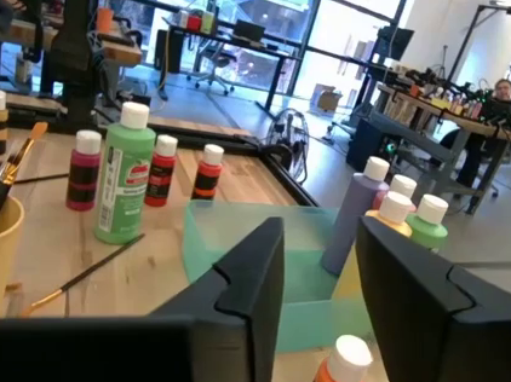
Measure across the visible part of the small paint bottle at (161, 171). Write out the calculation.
True size: about 10.1 cm
Opposite edges: (154, 205), (169, 137)
Size in pixels = sqrt((169 - 154)^2 + (205 - 137)^2) = 70 px
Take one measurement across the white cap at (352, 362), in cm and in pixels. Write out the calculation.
True size: about 2.4 cm
Opposite edges: (332, 352), (365, 369)
Size in pixels = sqrt((365 - 332)^2 + (369 - 352)^2) = 37 px
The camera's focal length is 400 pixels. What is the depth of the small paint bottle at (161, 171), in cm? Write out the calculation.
Depth = focal length * true size / size in pixels = 400 * 10.1 / 70 = 57.7 cm
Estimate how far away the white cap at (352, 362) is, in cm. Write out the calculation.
Depth = focal length * true size / size in pixels = 400 * 2.4 / 37 = 25.9 cm
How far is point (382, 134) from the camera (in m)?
3.533
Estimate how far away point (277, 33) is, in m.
4.839
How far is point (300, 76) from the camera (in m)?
5.159
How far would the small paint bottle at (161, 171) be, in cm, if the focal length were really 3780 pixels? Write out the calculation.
Depth = focal length * true size / size in pixels = 3780 * 10.1 / 70 = 545.4 cm
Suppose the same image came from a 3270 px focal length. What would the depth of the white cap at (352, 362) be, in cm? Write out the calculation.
Depth = focal length * true size / size in pixels = 3270 * 2.4 / 37 = 212.1 cm
